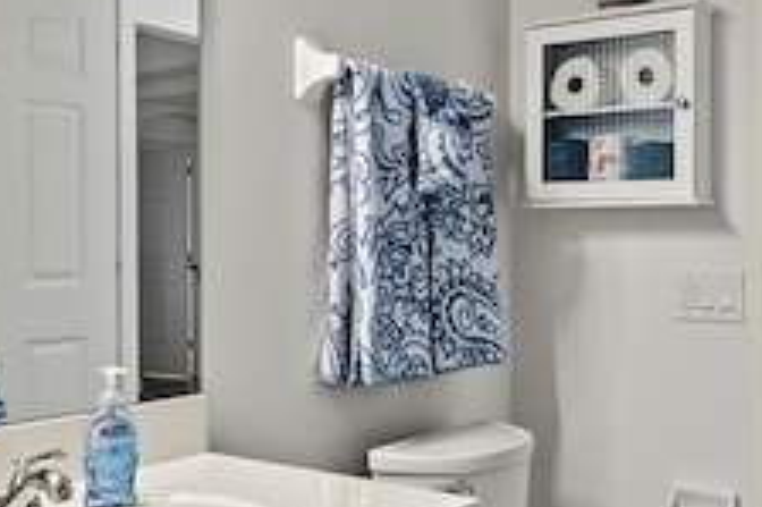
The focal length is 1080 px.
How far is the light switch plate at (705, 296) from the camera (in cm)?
245.9
